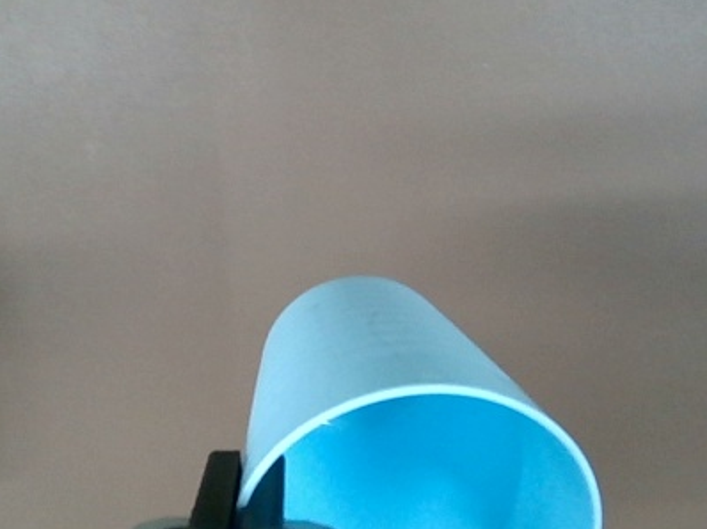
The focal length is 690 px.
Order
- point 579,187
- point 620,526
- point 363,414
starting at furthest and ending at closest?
point 620,526
point 579,187
point 363,414

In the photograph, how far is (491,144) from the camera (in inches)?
20.26

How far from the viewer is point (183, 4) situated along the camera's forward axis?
0.474 m

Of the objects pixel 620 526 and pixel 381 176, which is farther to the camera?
pixel 620 526

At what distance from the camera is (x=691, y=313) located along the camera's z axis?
560 millimetres

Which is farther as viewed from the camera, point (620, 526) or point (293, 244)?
point (620, 526)

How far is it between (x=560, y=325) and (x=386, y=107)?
0.219 m

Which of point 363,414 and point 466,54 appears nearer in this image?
point 363,414

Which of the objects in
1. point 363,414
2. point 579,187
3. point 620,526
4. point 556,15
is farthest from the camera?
point 620,526

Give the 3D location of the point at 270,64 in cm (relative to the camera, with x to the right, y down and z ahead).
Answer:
(-6.0, -14.4, 48.9)

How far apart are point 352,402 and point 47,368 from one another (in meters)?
0.483

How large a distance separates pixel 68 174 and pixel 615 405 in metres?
0.469

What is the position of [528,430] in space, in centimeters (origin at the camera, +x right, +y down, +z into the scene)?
(4.3, 4.1, 17.6)

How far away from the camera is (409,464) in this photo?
0.700ft

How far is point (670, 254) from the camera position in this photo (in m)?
0.546

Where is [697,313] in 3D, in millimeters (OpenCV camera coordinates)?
(266, 38, 561)

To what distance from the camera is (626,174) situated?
527mm

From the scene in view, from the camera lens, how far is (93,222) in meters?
0.511

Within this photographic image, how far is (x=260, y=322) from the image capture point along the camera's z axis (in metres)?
0.540

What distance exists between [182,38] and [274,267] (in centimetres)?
18.2

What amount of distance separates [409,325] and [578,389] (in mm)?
440

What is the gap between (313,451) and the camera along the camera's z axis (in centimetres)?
21.6

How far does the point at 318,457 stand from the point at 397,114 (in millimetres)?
338
